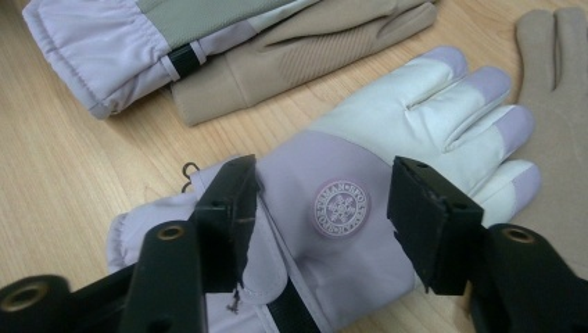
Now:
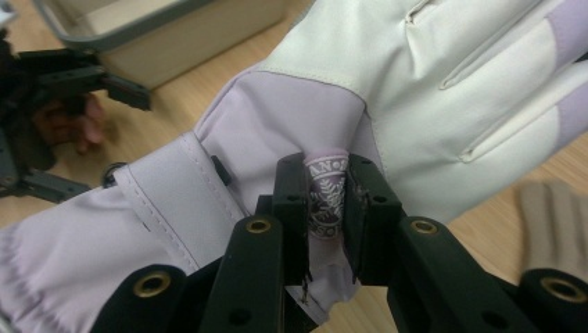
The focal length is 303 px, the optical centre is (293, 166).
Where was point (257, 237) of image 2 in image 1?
on the gripper
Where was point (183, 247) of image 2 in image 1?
out of view
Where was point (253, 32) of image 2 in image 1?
out of view
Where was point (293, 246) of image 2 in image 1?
on the gripper
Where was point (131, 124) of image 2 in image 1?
out of view
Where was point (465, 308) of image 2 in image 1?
on the gripper
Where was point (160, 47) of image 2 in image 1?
out of view
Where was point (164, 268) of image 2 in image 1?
on the gripper
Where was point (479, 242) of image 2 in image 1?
hidden
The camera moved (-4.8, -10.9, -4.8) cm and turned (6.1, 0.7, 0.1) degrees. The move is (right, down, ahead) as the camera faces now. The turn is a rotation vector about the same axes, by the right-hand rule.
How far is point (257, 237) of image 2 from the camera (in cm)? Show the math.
Match in image 1: it moves with the camera, so can't triangulate
Estimated depth ≈ 6.7 cm
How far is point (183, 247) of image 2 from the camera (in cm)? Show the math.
Match in image 1: out of view, so can't triangulate
Estimated depth ≈ 10.5 cm
